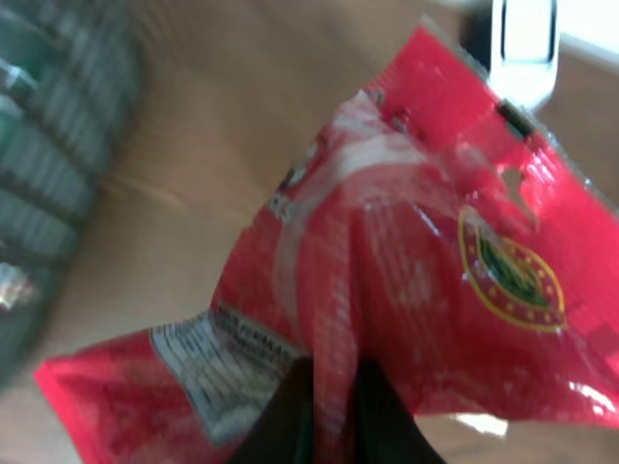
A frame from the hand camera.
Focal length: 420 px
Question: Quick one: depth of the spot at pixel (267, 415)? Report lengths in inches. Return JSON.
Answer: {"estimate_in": 2.7}

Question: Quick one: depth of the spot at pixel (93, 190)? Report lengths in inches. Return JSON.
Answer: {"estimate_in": 15.6}

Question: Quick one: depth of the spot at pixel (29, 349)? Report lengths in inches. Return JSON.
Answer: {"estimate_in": 14.7}

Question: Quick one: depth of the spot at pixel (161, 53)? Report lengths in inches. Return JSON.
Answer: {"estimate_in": 17.2}

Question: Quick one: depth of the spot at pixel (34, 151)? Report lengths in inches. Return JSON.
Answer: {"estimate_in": 14.4}

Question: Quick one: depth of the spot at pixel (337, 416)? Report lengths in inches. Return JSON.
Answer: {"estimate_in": 3.0}

